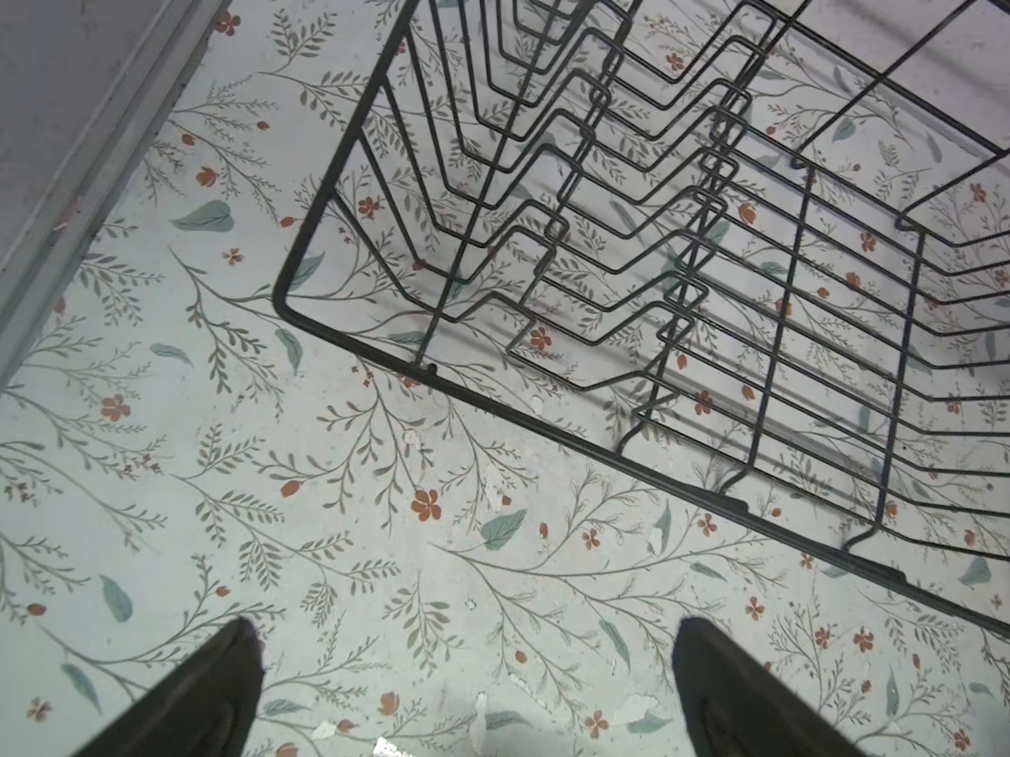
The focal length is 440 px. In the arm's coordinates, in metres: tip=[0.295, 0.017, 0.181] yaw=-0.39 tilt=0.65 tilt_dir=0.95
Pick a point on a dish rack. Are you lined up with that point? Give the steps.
Dish rack: pixel (834, 339)
Where the gripper would land if lowered vertically: (419, 532)
Offset right in the picture ≈ 0.324 m
Offset up in the picture ≈ 0.129 m
Picture right, in the arm's axes = (cos(yaw), sin(yaw)) = (cos(-0.39), sin(-0.39)) = (0.925, -0.380)
Picture up, in the arm's axes = (-sin(yaw), cos(yaw)) = (0.380, 0.925)
Move = offset right · picture right + offset up · picture up = 0.324 · (0.925, -0.380) + 0.129 · (0.380, 0.925) = (0.349, -0.004) m
Target = tip + move = (0.295, 0.017) + (0.349, -0.004) = (0.644, 0.013) m
Length of the move = √(0.349² + (-0.004)²) = 0.349 m
Lined up (within 0.02 m)? 0.349 ≥ 0.02, so no
